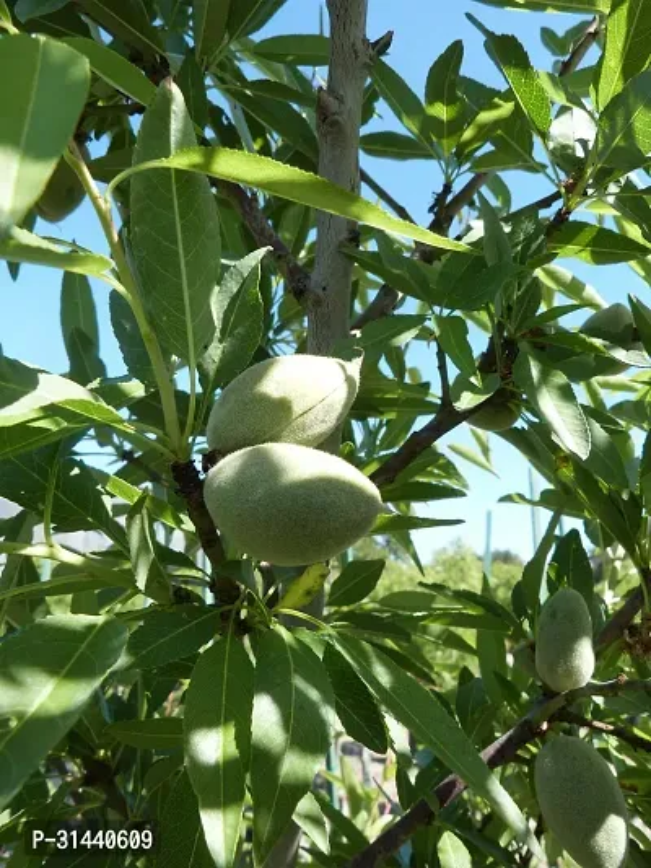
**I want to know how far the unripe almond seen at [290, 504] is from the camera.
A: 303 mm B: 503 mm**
A

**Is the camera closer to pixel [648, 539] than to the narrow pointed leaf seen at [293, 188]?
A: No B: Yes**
A

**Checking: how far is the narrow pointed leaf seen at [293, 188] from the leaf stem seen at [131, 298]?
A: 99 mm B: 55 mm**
B

